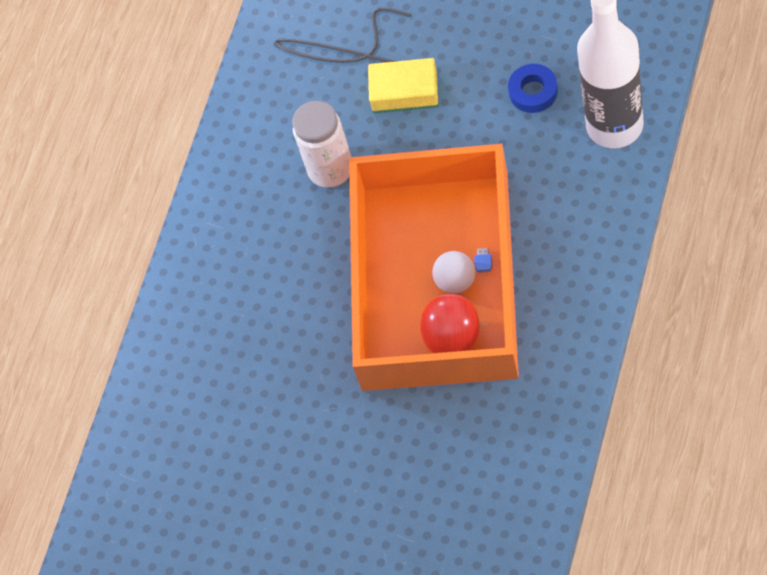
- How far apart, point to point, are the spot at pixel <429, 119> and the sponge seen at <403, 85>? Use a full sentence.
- The direct distance between the spot at pixel <429, 119> and the sponge seen at <403, 85> works out to 0.06 m.
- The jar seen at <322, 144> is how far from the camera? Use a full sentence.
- The jar seen at <322, 144> has a depth from the camera of 2.81 m.
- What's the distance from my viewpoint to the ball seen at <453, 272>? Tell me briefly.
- The ball seen at <453, 272> sits 2.76 m from the camera.
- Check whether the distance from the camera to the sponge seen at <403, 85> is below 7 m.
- yes
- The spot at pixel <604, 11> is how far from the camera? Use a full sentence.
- Along the camera's viewing axis, the spot at pixel <604, 11> is 2.63 m out.
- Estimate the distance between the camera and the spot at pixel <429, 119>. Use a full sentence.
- The camera is separated from the spot at pixel <429, 119> by 2.93 m.
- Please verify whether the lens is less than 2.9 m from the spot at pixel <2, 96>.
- no
